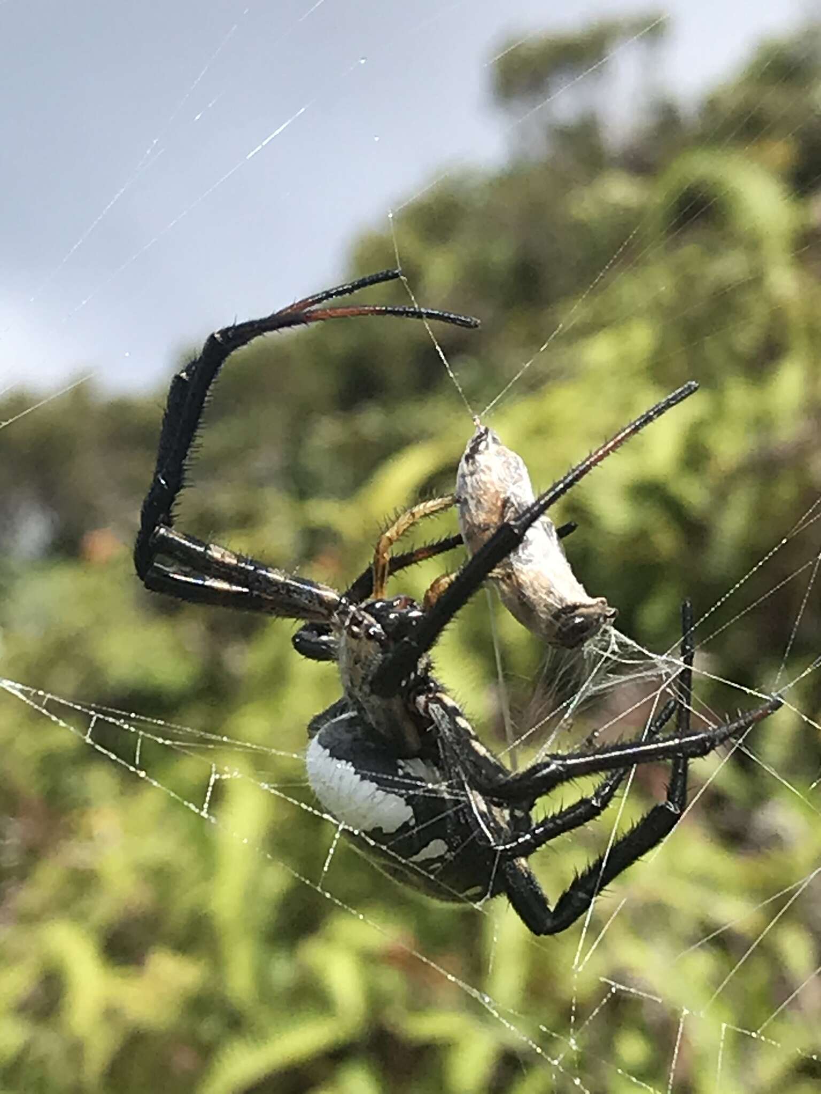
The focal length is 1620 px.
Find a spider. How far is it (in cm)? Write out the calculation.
Location: (396, 692)
Edge pixels: (172, 385), (599, 889)
Apparent span = sqrt((599 - 172)**2 + (889 - 385)**2) = 661 px
True span ~ 4.7 cm
Depth = focal length * true span / apparent span = 1620 * 4.7 / 661 = 11.5 cm
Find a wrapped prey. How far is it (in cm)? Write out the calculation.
Location: (535, 556)
Edge pixels: (467, 442), (577, 646)
Apparent span = sqrt((577 - 467)**2 + (646 - 442)**2) = 232 px
True span ~ 1.5 cm
Depth = focal length * true span / apparent span = 1620 * 1.5 / 232 = 10.5 cm
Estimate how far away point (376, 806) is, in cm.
11.4
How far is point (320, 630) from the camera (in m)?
0.124
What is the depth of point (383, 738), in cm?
11.8
